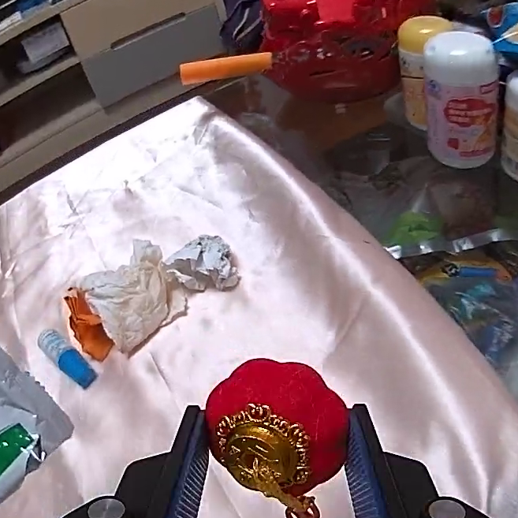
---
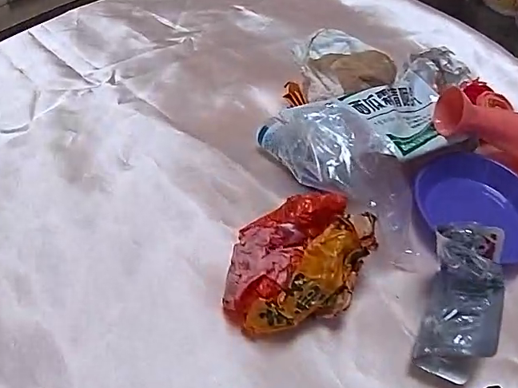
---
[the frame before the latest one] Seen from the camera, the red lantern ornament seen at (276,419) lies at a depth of 10.9 centimetres.
